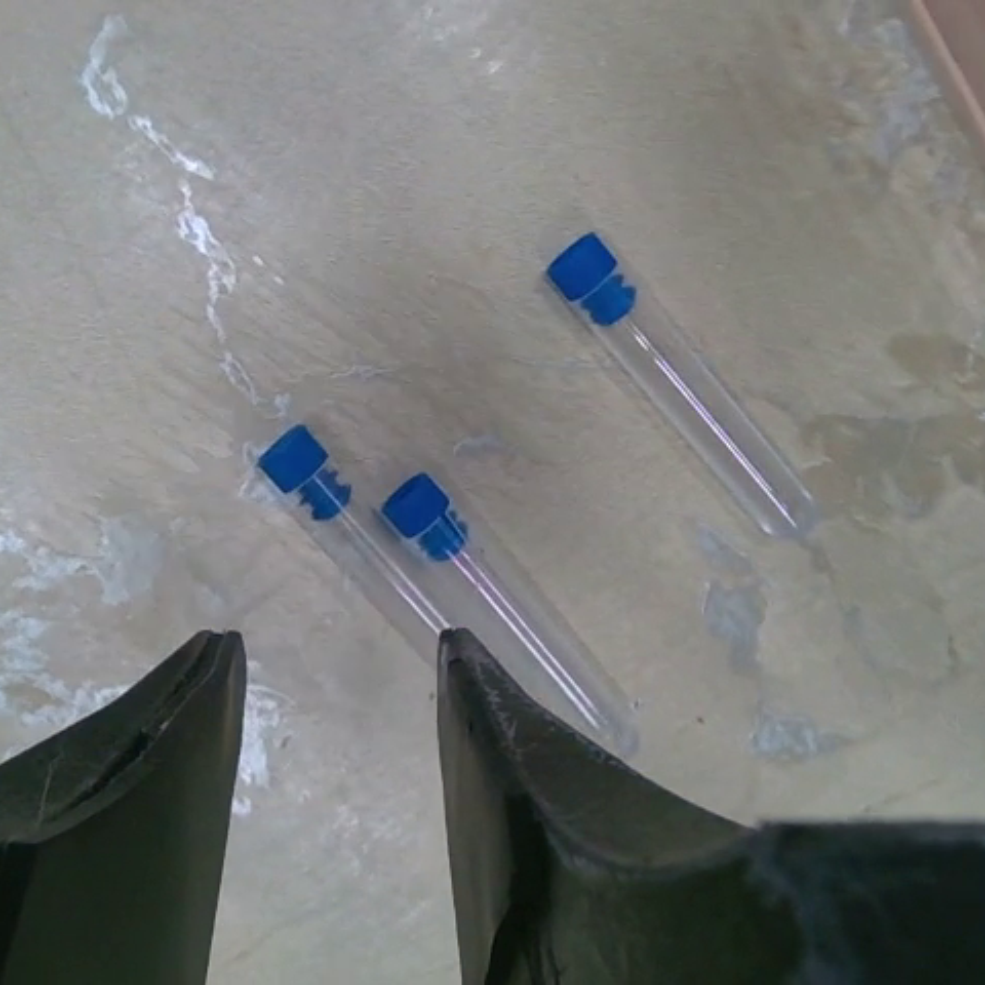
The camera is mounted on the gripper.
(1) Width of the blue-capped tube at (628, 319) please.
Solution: 1.5 centimeters
